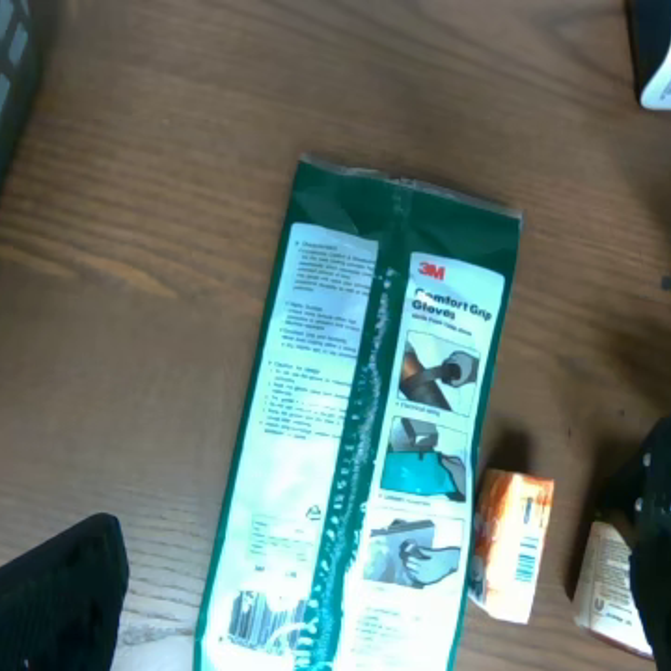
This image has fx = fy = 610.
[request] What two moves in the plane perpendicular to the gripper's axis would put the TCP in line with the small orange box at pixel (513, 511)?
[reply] 7.4 centimeters right; 15.3 centimeters down
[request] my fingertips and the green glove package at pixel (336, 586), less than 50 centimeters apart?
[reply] yes
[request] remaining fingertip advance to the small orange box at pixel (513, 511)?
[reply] around 17.7 centimeters
